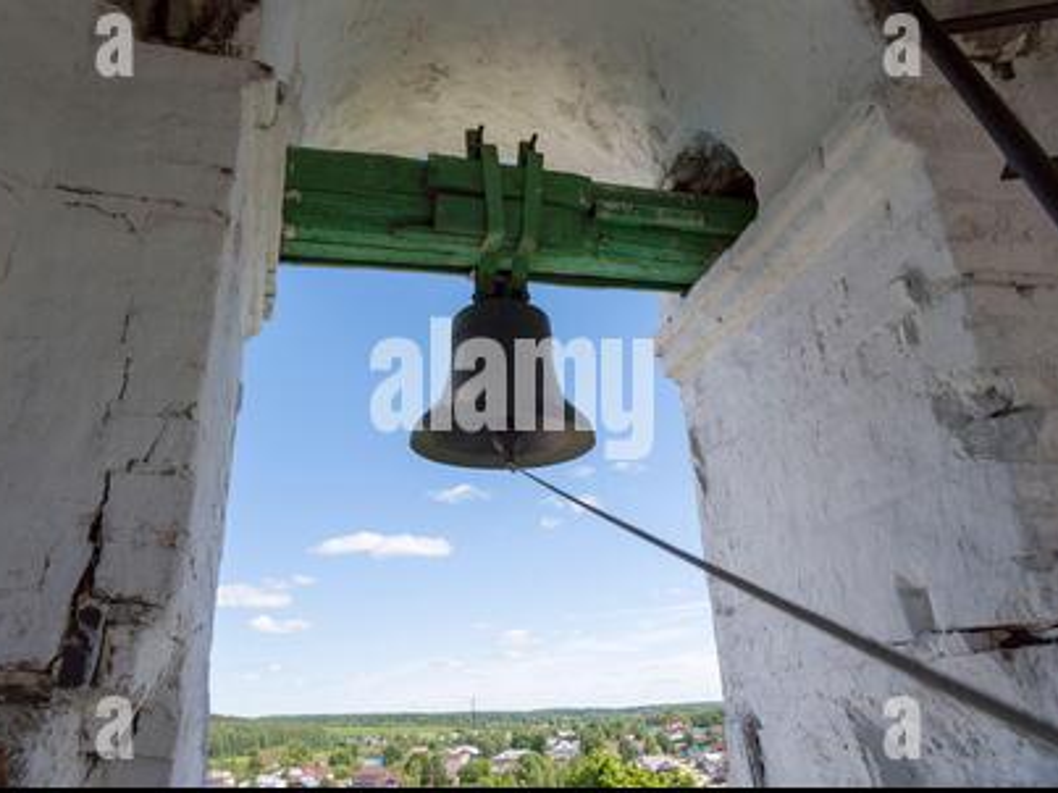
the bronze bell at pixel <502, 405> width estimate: 0.5 metres
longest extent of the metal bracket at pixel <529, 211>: 0.5 metres
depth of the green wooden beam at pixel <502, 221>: 2.7 metres
